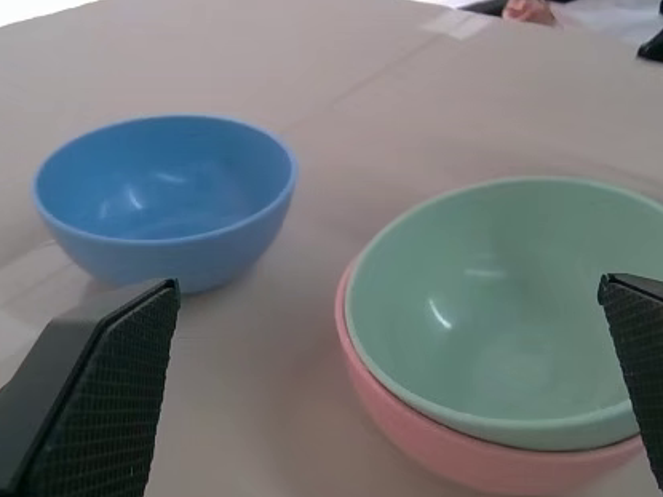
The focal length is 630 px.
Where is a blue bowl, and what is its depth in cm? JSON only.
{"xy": [150, 198], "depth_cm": 38.0}
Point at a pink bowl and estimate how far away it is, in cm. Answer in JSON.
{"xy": [488, 467], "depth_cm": 20.2}
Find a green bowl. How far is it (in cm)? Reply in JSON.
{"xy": [473, 315], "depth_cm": 29.2}
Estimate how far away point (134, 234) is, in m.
0.36
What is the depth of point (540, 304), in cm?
28.9
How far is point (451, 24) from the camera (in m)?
0.73
